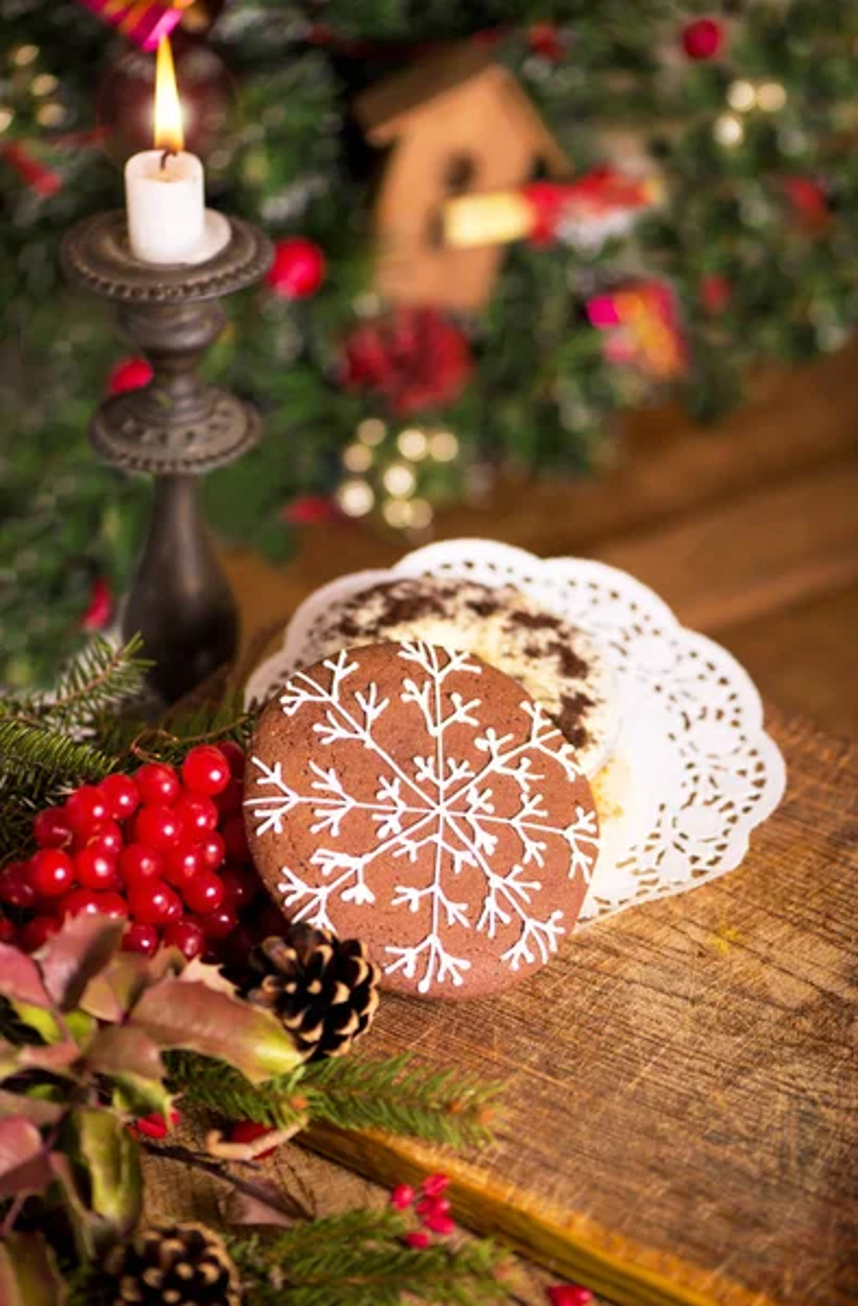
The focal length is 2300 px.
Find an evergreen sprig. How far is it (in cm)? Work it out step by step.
Pixel: (349, 1098)
Endpoints: (170, 1076), (493, 1106)
Size in the image = sqrt((493 - 170)^2 + (1106 - 1076)^2) = 324 px
Physical size: about 7.2 cm
Depth = focal length * physical size / size in the image = 2300 * 7.2 / 324 = 51.1 cm
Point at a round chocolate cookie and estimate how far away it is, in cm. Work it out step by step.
Pixel: (423, 817)
Endpoints: (288, 686), (554, 943)
Size in the image = sqrt((554 - 288)^2 + (943 - 686)^2) = 370 px
Physical size: about 8.8 cm
Depth = focal length * physical size / size in the image = 2300 * 8.8 / 370 = 54.7 cm
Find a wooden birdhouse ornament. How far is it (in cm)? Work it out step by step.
Pixel: (443, 164)
Endpoints: (421, 303), (471, 46)
Size in the image = sqrt((471 - 421)^2 + (303 - 46)^2) = 262 px
Physical size: about 9.8 cm
Depth = focal length * physical size / size in the image = 2300 * 9.8 / 262 = 86.0 cm
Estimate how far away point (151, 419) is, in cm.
61.5
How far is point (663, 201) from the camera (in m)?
0.967
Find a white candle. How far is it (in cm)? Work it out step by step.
Pixel: (166, 183)
Endpoints: (164, 38), (166, 262)
Size in the image = sqrt((166 - 164)^2 + (262 - 38)^2) = 224 px
Physical size: about 5.7 cm
Depth = focal length * physical size / size in the image = 2300 * 5.7 / 224 = 58.5 cm
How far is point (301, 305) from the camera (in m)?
0.862
